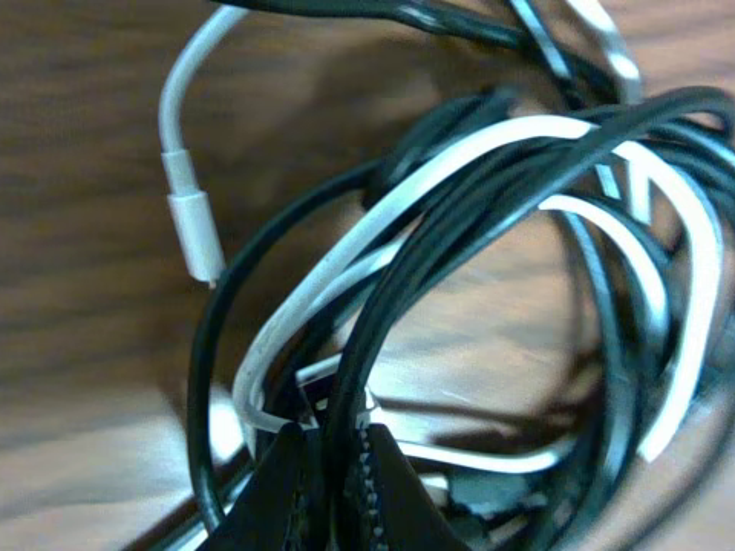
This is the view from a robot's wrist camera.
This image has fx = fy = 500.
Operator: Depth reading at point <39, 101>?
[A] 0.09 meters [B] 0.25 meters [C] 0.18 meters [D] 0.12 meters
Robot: [A] 0.09 meters
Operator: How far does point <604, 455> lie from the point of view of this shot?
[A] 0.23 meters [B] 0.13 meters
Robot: [B] 0.13 meters
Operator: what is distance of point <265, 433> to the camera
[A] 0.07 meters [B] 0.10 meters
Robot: [B] 0.10 meters
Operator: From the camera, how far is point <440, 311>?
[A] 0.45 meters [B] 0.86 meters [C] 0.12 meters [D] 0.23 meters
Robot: [C] 0.12 meters
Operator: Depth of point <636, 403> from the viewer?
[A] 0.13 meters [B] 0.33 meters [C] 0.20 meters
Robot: [A] 0.13 meters
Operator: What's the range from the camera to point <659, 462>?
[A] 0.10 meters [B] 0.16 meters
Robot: [B] 0.16 meters
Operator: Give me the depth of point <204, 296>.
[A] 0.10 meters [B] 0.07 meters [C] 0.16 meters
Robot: [A] 0.10 meters
